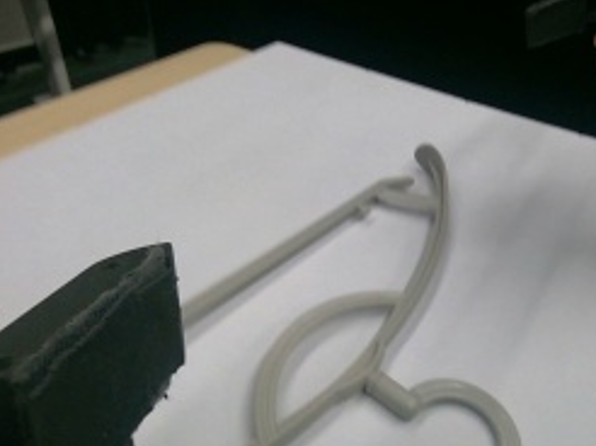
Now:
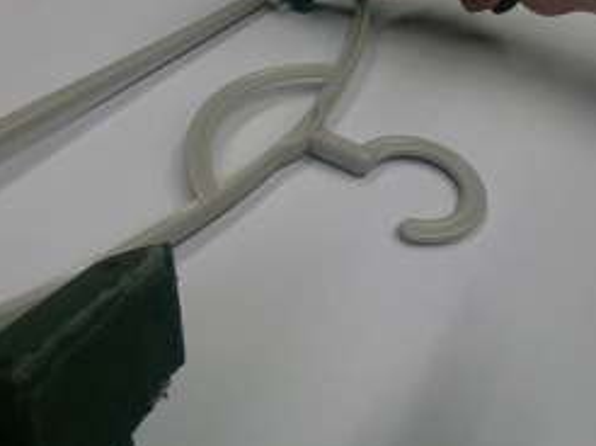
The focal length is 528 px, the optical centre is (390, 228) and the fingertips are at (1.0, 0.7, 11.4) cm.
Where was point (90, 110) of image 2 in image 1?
[192, 324]
